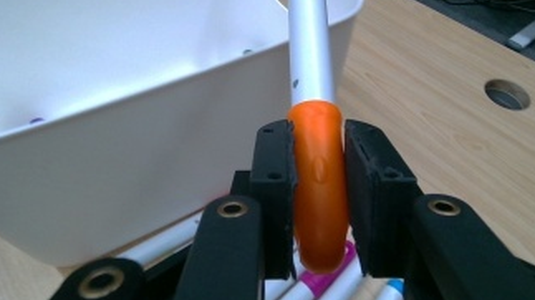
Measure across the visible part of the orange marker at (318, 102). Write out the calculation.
Real size ~ 1.3 cm
Endpoints: (293, 104), (334, 102)
Apparent size = sqrt((334 - 293)**2 + (104 - 102)**2) = 41 px
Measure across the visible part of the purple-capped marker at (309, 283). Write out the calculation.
Real size ~ 1.7 cm
Endpoints: (301, 275), (320, 293)
Apparent size = sqrt((320 - 301)**2 + (293 - 275)**2) = 26 px
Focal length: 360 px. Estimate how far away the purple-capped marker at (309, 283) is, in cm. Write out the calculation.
Distance = focal length * real size / apparent size = 360 * 1.7 / 26 = 23.5 cm
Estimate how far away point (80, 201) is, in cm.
19.3
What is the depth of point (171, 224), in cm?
26.7
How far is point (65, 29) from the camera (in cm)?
29.2
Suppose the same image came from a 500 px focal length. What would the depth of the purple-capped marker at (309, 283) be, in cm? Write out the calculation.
Distance = focal length * real size / apparent size = 500 * 1.7 / 26 = 32.7 cm
